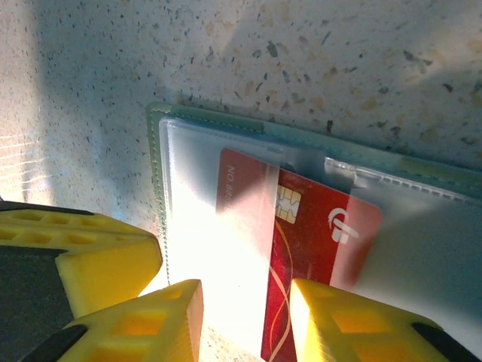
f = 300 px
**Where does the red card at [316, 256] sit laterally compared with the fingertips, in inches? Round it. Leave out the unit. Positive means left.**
-1

